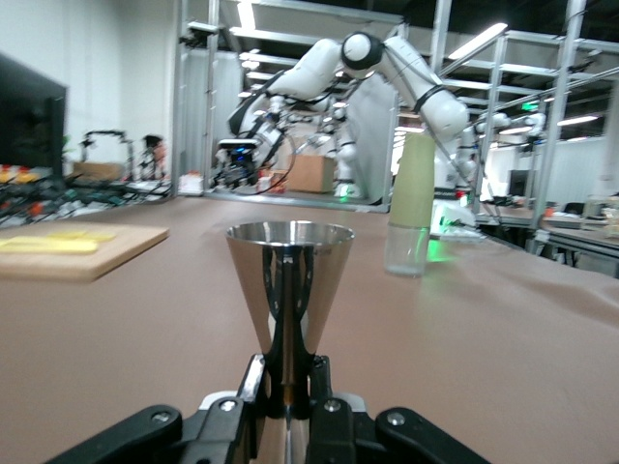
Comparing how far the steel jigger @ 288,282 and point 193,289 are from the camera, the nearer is the steel jigger @ 288,282.
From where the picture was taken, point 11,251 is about 0.49 m away.
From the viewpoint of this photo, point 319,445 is 0.09 m away.
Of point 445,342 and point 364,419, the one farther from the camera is point 445,342.
